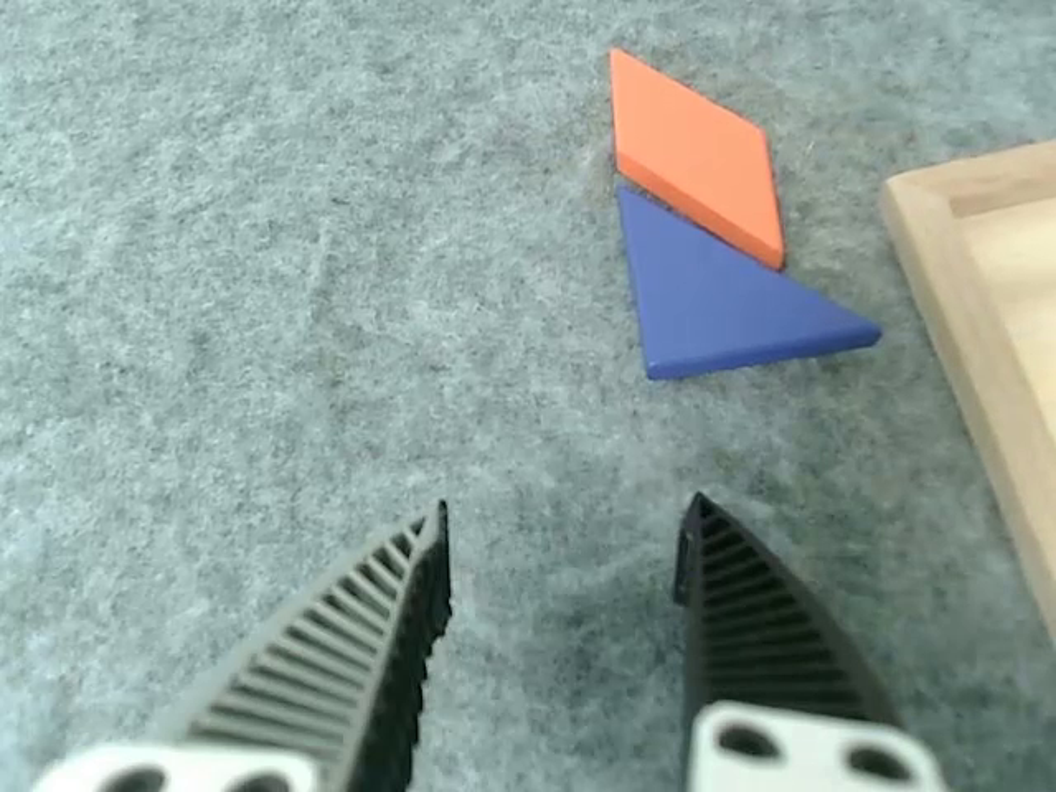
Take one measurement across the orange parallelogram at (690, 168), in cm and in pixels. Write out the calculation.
True span ≈ 2.7 cm
Edge pixels: (669, 203), (726, 109)
Span in the image = √((726 − 669)² + (203 − 109)²) = 110 px
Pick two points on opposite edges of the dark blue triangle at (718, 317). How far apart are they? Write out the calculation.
True span ≈ 3.0 cm
Edge pixels: (686, 375), (752, 257)
Span in the image = √((752 − 686)² + (375 − 257)²) = 135 px
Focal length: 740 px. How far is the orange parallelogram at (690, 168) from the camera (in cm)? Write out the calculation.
Distance = focal length × true span ÷ span in the image = 740 × 2.7 ÷ 110 = 18.2 cm
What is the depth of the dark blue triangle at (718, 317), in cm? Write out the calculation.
Distance = focal length × true span ÷ span in the image = 740 × 3.0 ÷ 135 = 16.4 cm
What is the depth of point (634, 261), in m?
0.17
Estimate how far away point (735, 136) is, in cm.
17.5
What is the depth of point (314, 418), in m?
0.18
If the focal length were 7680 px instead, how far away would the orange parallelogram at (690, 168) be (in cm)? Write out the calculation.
Distance = focal length × true span ÷ span in the image = 7680 × 2.7 ÷ 110 = 188.5 cm
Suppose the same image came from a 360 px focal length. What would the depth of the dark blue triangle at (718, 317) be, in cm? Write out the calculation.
Distance = focal length × true span ÷ span in the image = 360 × 3.0 ÷ 135 = 8.0 cm
